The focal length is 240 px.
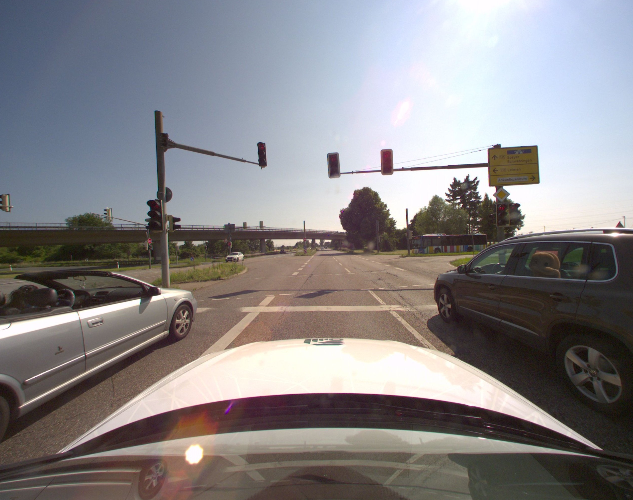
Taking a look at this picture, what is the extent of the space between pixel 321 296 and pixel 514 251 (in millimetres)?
5158

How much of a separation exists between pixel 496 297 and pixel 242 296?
6.68 meters

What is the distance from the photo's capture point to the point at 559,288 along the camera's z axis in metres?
2.50

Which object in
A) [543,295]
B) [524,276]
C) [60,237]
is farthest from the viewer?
[60,237]

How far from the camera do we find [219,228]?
5951cm

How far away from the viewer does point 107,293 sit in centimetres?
380

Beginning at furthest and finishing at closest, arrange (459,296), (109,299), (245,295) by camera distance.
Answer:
(245,295) → (459,296) → (109,299)

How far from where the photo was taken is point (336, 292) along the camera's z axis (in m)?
8.11

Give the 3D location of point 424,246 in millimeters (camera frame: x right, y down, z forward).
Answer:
(15426, -424, 34273)

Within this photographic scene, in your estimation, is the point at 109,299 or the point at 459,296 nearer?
the point at 109,299

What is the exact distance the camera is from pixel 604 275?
215 cm

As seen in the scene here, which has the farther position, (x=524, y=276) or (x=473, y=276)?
(x=473, y=276)

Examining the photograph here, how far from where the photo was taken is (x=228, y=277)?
499 inches

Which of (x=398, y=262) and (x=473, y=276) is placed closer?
(x=473, y=276)

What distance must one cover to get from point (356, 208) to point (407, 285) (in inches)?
1760

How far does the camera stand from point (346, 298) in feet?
23.7

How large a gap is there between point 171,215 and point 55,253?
99512 mm

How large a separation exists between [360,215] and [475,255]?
49.9m

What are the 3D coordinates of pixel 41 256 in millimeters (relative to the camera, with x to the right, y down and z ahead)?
(-85366, 1936, 76569)

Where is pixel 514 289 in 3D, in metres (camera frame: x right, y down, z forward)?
(2.52, 0.49, 3.03)

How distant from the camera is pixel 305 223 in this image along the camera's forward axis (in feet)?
148

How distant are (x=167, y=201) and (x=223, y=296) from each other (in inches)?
177

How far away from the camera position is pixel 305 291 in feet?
27.7
